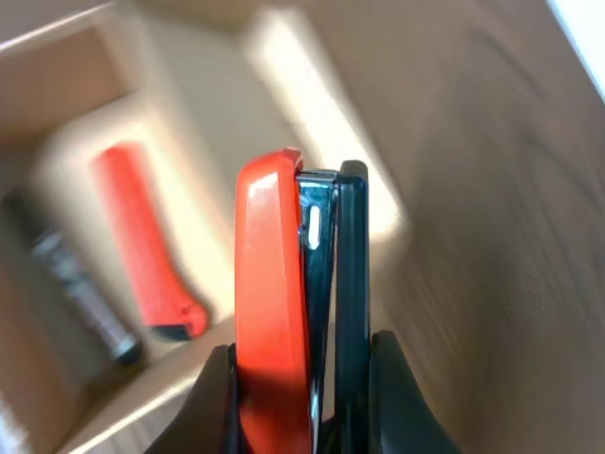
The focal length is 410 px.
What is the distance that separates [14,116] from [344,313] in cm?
28.2

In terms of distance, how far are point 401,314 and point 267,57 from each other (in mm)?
238

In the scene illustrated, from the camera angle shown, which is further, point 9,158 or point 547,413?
point 547,413

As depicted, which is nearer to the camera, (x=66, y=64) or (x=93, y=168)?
(x=66, y=64)

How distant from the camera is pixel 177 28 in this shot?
0.318 meters

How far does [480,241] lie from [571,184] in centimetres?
11.4

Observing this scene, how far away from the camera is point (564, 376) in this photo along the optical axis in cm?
37.0

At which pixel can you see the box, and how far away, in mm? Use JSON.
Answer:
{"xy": [49, 114], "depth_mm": 275}

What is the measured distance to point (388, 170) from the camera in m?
0.347

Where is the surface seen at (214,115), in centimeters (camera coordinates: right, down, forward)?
(-6.8, -8.7, 31.9)

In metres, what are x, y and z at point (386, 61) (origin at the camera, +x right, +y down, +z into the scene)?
(0.073, -0.144, 0.355)

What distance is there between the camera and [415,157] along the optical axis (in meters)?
0.354

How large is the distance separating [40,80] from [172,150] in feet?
0.309

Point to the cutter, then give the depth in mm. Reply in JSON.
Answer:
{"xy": [145, 240], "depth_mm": 291}

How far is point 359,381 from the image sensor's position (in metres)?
0.070

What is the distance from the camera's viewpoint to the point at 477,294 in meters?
0.357

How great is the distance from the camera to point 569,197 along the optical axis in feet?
1.265

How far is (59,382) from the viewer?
0.830 ft

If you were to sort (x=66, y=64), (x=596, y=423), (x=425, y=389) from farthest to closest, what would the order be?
(x=596, y=423) → (x=425, y=389) → (x=66, y=64)
